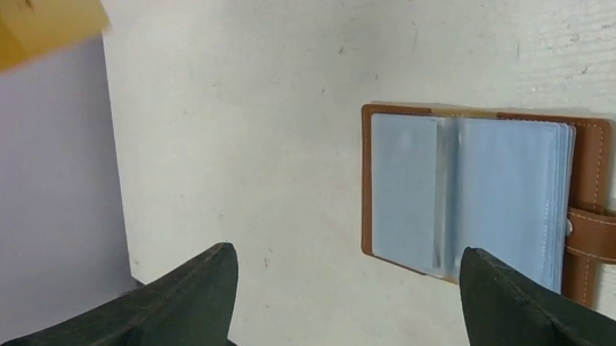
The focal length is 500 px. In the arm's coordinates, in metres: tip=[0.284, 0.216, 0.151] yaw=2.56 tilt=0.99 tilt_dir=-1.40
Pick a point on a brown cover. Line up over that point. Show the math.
Brown cover: at (597, 242)
Spot straight below the gripper: (543, 191)
Gap right in the picture: about 0.027 m
Gap up in the picture: about -0.021 m
Picture right, in the arm's axes = (cos(yaw), sin(yaw)) = (cos(2.56), sin(2.56)) = (-0.836, 0.549)
Picture up, in the arm's axes = (-sin(yaw), cos(yaw)) = (-0.549, -0.836)
Move = gap right * picture right + gap up * picture up = 0.027 * (-0.836, 0.549) + (-0.021) * (-0.549, -0.836) = (-0.011, 0.032) m
Target = tip + move = (0.284, 0.216) + (-0.011, 0.032) = (0.273, 0.248) m
Distance to move = sqrt((-0.011)^2 + 0.032^2) = 0.034 m
Lined up before moving (within 0.02 m)? 0.034 >= 0.02, so no
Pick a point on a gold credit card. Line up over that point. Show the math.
Gold credit card: at (39, 14)
Spot straight below the gripper: (543, 191)
Gap right in the picture: about -0.129 m
Gap up in the picture: about 0.077 m
Picture right, in the arm's axes = (cos(yaw), sin(yaw)) = (cos(2.56), sin(2.56)) = (-0.836, 0.549)
Picture up, in the arm's axes = (-sin(yaw), cos(yaw)) = (-0.549, -0.836)
Move = gap right * picture right + gap up * picture up = -0.129 * (-0.836, 0.549) + 0.077 * (-0.549, -0.836) = (0.066, -0.135) m
Target = tip + move = (0.284, 0.216) + (0.066, -0.135) = (0.350, 0.081) m
Distance to move = sqrt(0.066^2 + (-0.135)^2) = 0.150 m
Lined up before moving (within 0.02 m)? 0.150 >= 0.02, so no
